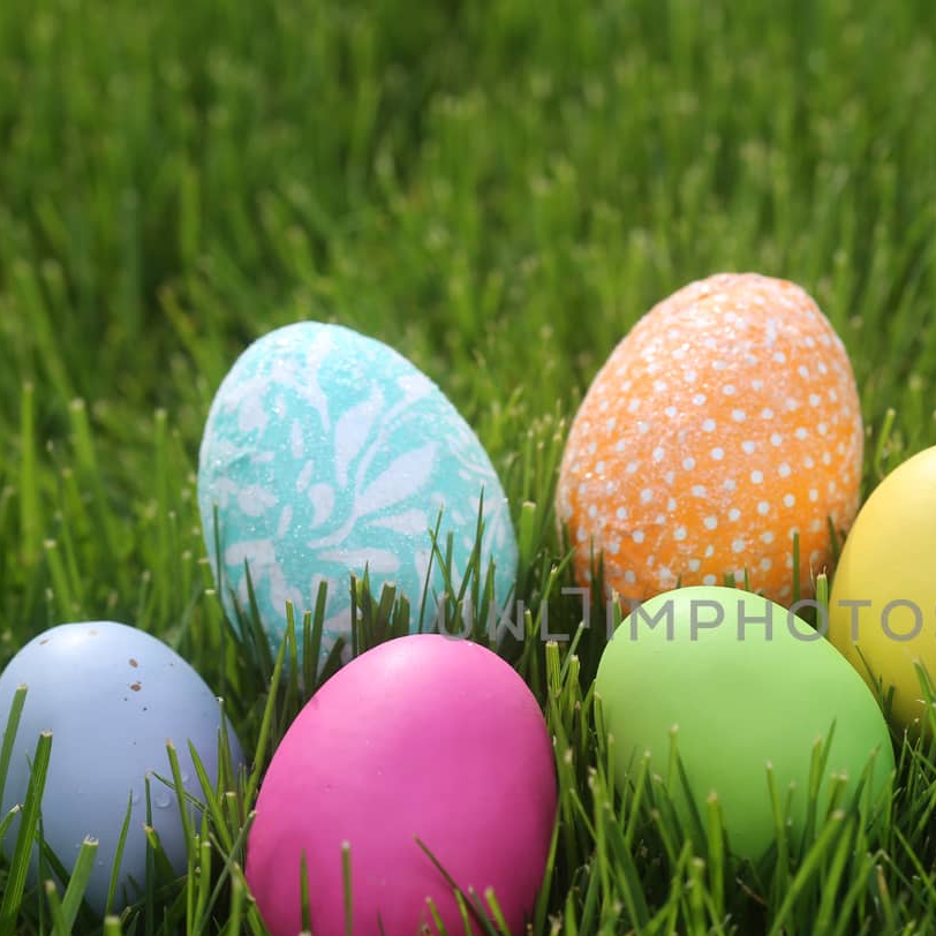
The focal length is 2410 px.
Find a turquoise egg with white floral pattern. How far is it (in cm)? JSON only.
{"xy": [347, 483], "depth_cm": 37.2}
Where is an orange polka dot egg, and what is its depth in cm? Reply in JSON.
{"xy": [716, 446], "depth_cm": 37.1}
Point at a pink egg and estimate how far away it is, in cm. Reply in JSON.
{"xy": [404, 802], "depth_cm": 32.8}
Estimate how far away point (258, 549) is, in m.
0.375
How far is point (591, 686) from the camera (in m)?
0.351
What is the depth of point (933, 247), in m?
0.491
